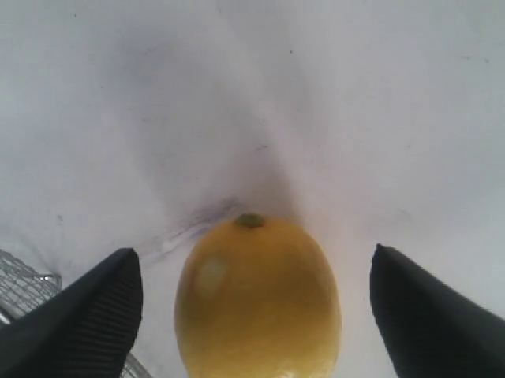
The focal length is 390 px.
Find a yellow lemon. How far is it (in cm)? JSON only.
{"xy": [257, 299], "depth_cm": 10.7}
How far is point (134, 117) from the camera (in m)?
0.17
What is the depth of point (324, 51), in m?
0.14
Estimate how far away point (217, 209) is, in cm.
16.4
